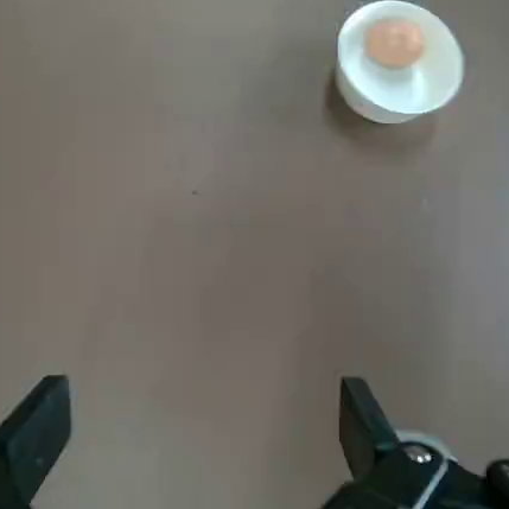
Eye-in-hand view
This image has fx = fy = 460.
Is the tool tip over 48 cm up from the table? no
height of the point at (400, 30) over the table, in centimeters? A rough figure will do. 4 cm
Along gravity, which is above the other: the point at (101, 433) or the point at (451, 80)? the point at (451, 80)
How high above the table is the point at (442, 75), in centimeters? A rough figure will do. 3 cm
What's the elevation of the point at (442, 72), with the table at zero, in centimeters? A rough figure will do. 3 cm
